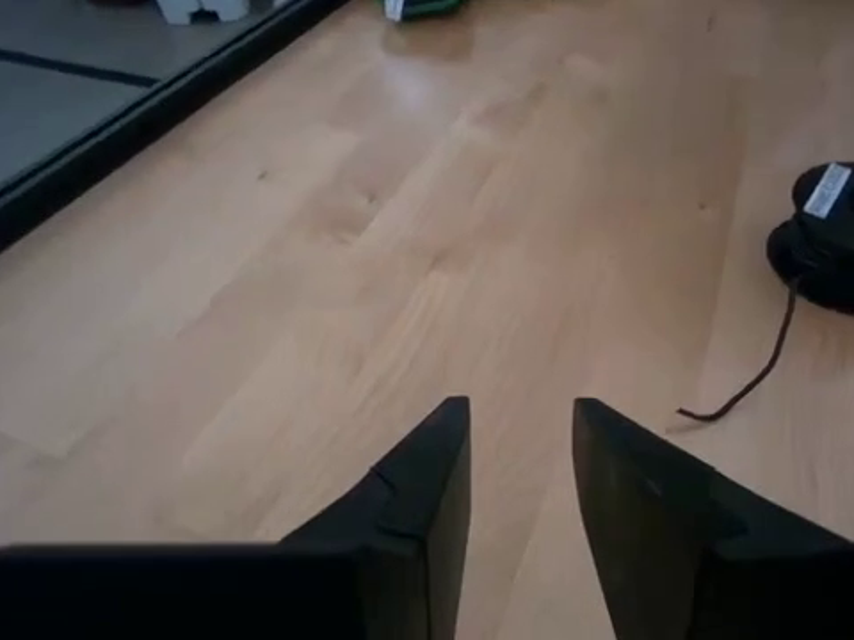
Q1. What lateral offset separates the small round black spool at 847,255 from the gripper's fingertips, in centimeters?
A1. I'd say 14.2 cm right.

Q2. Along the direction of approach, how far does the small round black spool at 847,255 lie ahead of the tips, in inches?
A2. About 5.1 in along the axis.

